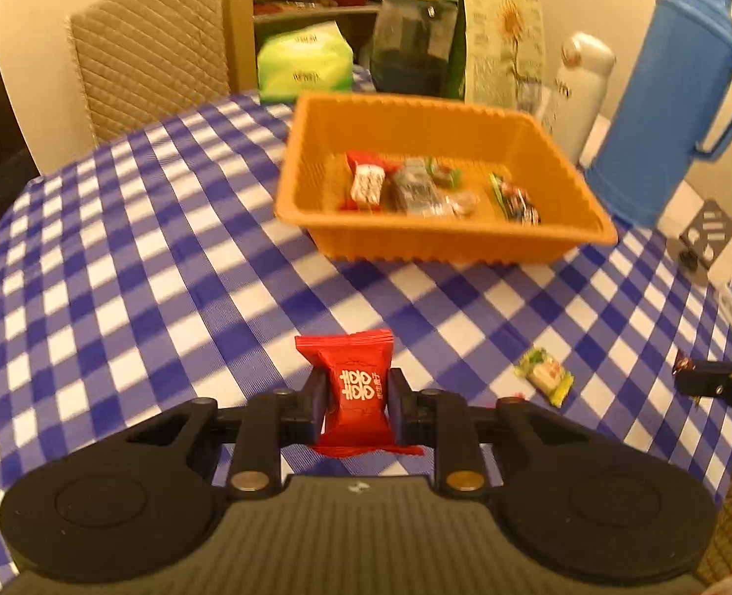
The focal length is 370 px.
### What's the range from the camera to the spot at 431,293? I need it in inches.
11.1 in

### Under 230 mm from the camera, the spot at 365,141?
no

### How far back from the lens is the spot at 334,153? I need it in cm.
38.1 cm

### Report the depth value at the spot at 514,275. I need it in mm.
300 mm

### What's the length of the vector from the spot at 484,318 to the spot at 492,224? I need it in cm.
7.4 cm

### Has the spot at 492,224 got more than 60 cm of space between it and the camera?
no

